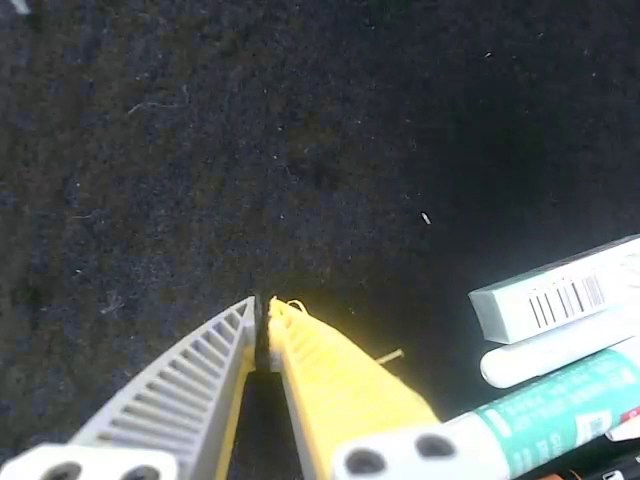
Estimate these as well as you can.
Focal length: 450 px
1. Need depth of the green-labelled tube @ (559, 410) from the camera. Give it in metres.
About 0.138 m.
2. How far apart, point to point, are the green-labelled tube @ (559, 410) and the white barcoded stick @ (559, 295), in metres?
About 0.035 m.
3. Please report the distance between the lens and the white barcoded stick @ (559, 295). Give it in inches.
About 5.8 in.
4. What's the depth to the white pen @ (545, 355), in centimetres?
About 14.9 cm.
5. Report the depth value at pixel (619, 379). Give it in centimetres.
About 14.3 cm.
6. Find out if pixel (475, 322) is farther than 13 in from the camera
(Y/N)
N.
